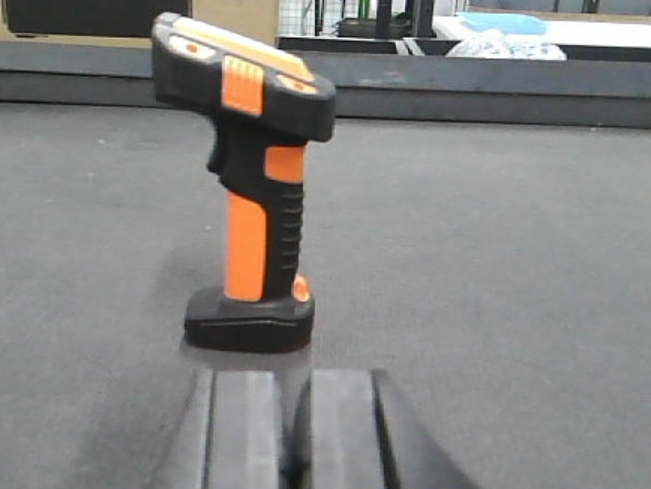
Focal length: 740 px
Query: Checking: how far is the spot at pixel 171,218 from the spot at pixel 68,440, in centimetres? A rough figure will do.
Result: 29 centimetres.
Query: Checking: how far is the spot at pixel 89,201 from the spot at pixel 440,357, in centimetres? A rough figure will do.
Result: 36 centimetres.
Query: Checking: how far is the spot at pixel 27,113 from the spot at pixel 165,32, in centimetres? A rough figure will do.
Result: 64 centimetres.
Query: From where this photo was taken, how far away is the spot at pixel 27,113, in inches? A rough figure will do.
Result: 37 inches.
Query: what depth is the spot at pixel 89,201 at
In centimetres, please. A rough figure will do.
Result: 65 centimetres.
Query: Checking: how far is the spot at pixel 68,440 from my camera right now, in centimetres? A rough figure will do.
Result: 36 centimetres.
